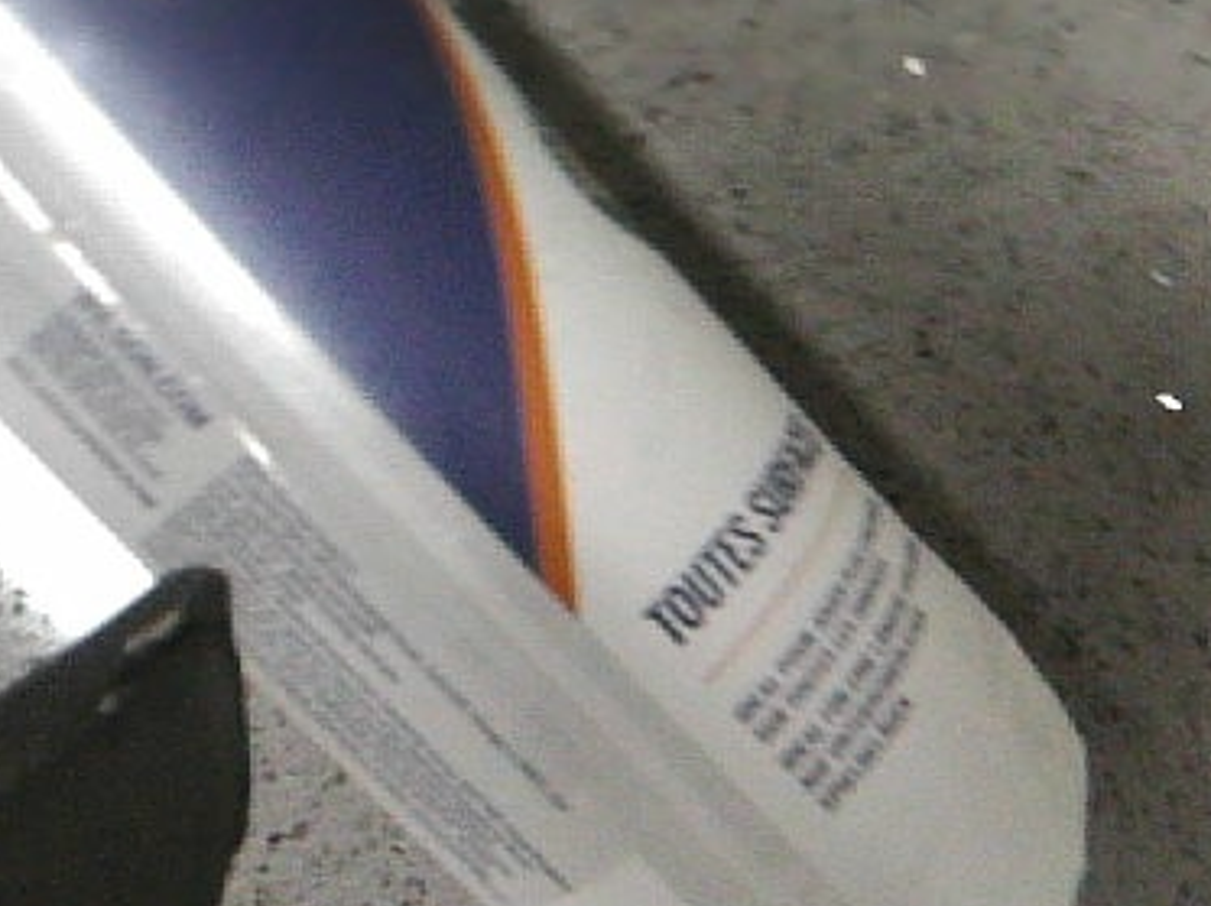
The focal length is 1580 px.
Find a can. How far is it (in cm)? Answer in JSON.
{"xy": [173, 160], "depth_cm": 17.0}
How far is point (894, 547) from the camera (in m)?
0.198
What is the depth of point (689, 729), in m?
0.182
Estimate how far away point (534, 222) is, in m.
0.182
